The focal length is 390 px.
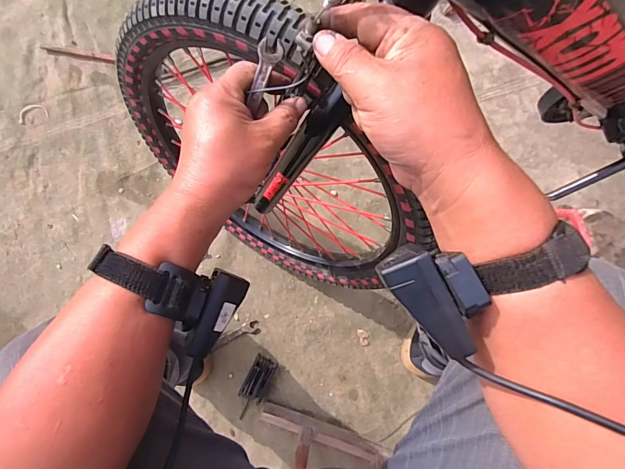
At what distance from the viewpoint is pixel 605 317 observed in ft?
0.745

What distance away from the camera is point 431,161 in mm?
229

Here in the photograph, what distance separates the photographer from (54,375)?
0.705 feet

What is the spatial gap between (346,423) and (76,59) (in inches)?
36.60

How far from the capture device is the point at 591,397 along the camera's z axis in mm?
223

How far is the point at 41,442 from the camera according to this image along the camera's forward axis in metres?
0.199

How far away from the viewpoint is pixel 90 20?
781 millimetres

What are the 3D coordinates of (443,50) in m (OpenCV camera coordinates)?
(0.072, -0.103, 0.226)

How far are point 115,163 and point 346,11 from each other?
67.5 cm

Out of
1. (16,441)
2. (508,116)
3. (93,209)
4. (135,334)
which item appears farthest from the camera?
(508,116)

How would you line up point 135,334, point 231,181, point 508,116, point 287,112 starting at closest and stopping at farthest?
point 135,334
point 231,181
point 287,112
point 508,116

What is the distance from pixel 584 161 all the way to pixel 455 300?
82.0 cm

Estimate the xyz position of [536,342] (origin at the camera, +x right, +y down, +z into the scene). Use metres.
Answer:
(0.125, 0.062, 0.234)

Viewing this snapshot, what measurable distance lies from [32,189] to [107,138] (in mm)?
183

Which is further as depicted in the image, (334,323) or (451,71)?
(334,323)

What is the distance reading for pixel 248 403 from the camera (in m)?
0.737

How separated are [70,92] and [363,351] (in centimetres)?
80.8

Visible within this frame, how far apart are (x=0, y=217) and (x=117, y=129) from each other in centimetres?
29.5

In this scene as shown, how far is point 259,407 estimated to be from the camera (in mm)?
737

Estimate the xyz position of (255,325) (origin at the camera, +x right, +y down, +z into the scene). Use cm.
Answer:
(-11.7, 18.2, 76.4)

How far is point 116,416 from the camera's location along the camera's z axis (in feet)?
0.755

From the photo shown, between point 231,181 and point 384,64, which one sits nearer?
point 384,64

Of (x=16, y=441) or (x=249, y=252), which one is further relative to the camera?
(x=249, y=252)
